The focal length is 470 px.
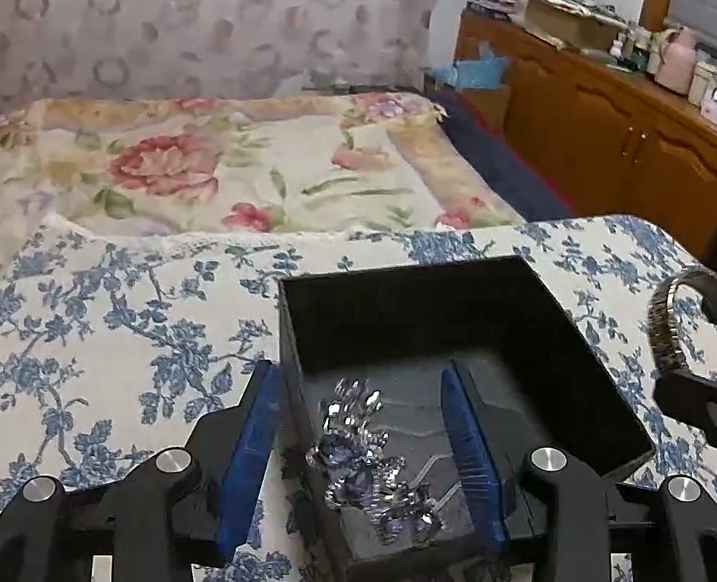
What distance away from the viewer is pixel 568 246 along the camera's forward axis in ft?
1.176

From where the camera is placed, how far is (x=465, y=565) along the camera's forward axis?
170 mm

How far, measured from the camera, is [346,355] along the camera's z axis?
0.238 m

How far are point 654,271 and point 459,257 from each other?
187mm

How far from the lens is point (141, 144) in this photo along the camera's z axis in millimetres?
991

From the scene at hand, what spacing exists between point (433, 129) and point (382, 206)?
16.86 inches

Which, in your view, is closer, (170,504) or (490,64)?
(170,504)

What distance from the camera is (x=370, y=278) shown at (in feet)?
0.713

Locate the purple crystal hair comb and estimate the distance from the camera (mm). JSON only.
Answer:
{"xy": [373, 467], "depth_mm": 141}

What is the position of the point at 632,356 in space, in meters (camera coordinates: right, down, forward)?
(0.181, 0.046, 0.270)

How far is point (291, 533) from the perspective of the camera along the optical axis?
0.174 meters

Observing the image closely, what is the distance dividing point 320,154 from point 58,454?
0.948 metres

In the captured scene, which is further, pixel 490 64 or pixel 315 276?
pixel 490 64

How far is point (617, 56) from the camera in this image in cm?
141.0

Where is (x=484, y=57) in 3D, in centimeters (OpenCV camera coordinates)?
(55.3, -101.0, 179.8)

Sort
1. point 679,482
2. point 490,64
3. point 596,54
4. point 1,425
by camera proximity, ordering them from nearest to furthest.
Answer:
point 679,482 < point 1,425 < point 596,54 < point 490,64

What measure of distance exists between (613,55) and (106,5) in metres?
1.988

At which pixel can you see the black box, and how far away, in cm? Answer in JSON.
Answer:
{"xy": [555, 346], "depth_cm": 21.3}

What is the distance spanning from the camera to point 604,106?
132.6cm
